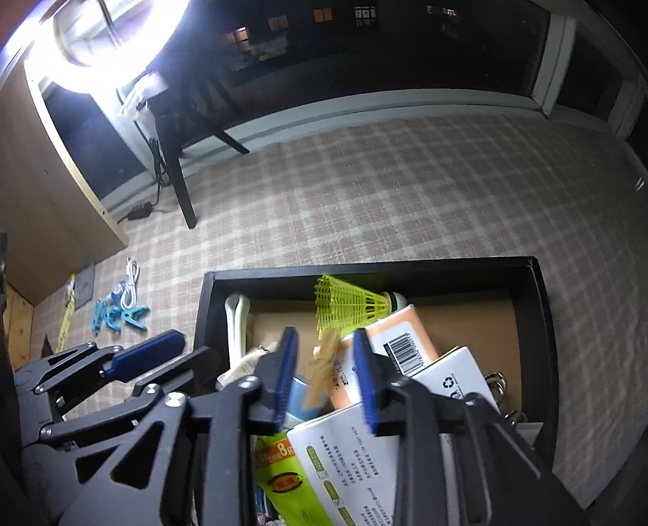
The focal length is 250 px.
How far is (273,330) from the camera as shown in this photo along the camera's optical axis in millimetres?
232

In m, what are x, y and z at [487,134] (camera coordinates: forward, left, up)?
(0.316, -0.288, 0.234)

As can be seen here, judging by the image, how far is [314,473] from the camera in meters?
0.10

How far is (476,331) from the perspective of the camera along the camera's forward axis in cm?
20.2

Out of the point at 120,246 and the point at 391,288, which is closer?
the point at 391,288

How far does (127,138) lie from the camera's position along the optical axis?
10.25 inches

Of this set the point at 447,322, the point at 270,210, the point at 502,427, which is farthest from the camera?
the point at 270,210

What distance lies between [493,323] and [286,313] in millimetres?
210

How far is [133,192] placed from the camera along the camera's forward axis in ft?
1.20

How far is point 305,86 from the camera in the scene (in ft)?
1.02

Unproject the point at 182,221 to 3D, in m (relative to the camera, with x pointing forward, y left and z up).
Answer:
(0.323, 0.208, 0.070)

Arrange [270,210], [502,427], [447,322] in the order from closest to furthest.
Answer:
[502,427] < [447,322] < [270,210]

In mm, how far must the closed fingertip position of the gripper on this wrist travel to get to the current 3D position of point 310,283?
90

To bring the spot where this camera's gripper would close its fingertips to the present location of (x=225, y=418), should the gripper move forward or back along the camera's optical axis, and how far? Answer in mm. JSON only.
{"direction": "back", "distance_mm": 70}

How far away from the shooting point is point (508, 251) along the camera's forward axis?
0.763 ft

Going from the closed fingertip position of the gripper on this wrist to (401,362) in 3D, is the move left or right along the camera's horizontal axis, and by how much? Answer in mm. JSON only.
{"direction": "right", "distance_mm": 52}

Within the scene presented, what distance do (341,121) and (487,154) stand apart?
244 millimetres

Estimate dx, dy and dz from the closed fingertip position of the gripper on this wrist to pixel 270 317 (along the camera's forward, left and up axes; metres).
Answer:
(0.108, 0.052, -0.012)

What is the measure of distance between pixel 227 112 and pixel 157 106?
0.443 ft

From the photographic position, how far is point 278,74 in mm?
285

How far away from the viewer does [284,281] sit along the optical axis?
0.21m

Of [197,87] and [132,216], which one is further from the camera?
[132,216]

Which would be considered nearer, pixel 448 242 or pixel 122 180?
pixel 448 242

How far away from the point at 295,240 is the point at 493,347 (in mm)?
241

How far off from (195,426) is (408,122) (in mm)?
446

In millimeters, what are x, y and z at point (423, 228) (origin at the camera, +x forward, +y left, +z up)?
(261, -114, 45)

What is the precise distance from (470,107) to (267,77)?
37.4 cm
